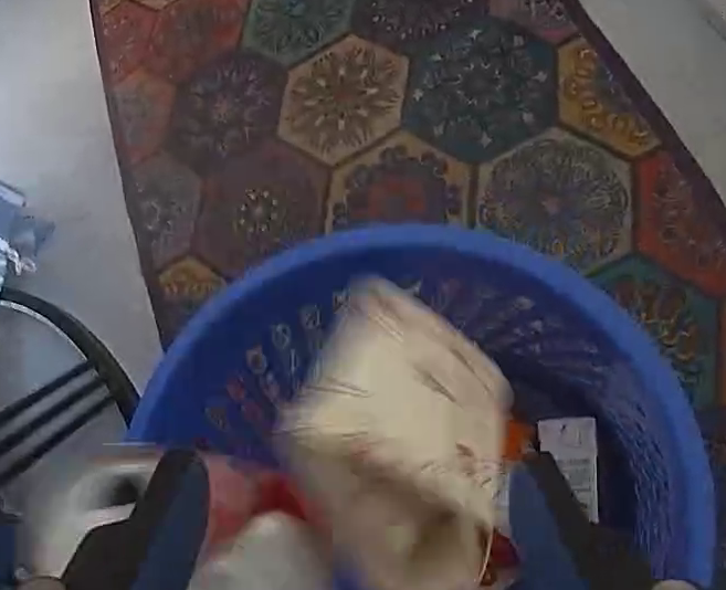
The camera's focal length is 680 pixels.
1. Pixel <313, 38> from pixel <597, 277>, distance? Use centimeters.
A string stretched from pixel <313, 38> to pixel <597, 277> would measure 34.6cm.
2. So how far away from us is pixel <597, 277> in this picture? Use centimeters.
Pixel <597, 277> has a depth from the camera of 47.1cm.
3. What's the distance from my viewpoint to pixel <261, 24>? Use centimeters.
Relative to the camera, pixel <261, 24> sits at a depth of 64.0cm.
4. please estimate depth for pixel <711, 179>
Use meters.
The range from the camera to pixel <711, 179> is 0.457m.
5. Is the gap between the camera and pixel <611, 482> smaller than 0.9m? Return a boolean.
true
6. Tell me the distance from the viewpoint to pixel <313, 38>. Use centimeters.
The camera is separated from pixel <313, 38> by 61.2cm.
